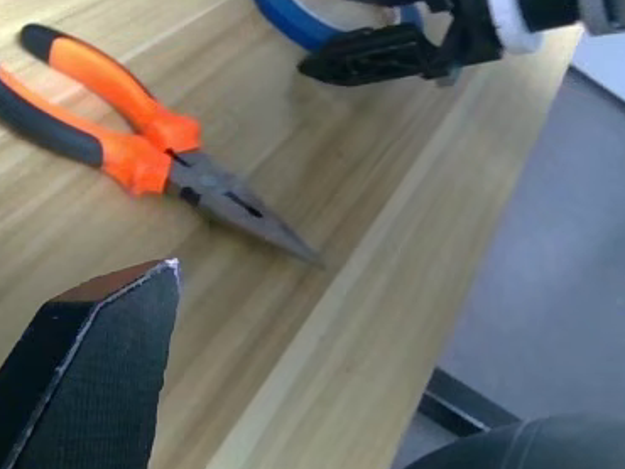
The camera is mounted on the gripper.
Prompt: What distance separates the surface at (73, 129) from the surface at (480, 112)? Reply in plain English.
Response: Around 25.2 centimeters.

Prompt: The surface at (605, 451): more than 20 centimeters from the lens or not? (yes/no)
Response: yes

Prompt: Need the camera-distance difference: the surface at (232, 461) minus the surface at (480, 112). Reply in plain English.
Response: Looks like -19.1 centimeters.

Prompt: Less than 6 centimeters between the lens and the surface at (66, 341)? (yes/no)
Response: no

